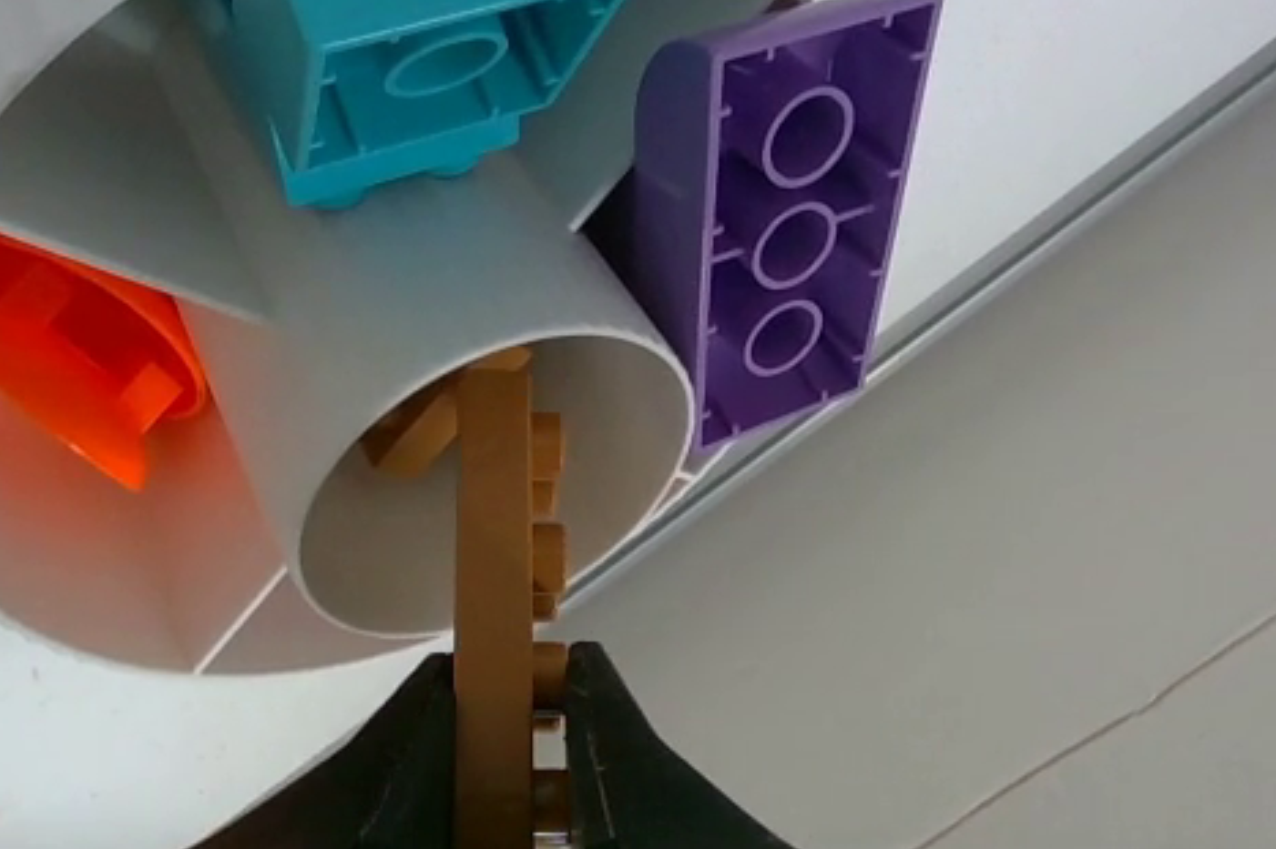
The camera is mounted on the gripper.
ok so the purple brick at column 777, row 118 and the teal square plastic brick at column 419, row 4, which one is further away from the camera in this shot Answer: The purple brick.
